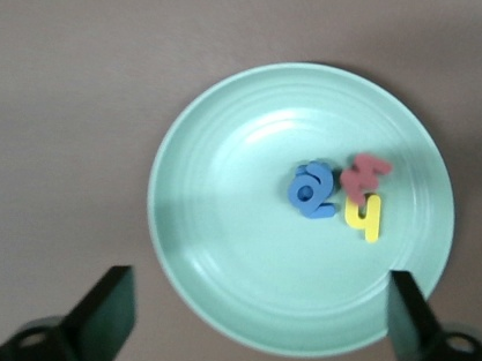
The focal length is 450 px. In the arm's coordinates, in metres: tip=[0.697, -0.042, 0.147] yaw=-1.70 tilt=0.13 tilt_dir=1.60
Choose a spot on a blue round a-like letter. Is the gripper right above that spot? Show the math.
Blue round a-like letter: pixel (312, 190)
Where the gripper would land: (300, 197)
Error right in the picture ≈ 0.008 m
Error up in the picture ≈ 0.003 m
Picture right, in the arm's axes = (cos(yaw), sin(yaw)) = (cos(-1.70), sin(-1.70)) = (-0.129, -0.992)
Picture up, in the arm's axes = (-sin(yaw), cos(yaw)) = (0.992, -0.129)
Move = error right × picture right + error up × picture up = 0.008 × (-0.129, -0.992) + 0.003 × (0.992, -0.129) = (0.002, -0.008) m
Target = tip + move = (0.697, -0.042) + (0.002, -0.008) = (0.699, -0.050) m
Distance to move = √(0.002² + (-0.008)²) = 0.008 m
Lined up (within 0.02 m)? 0.008 < 0.02, so yes
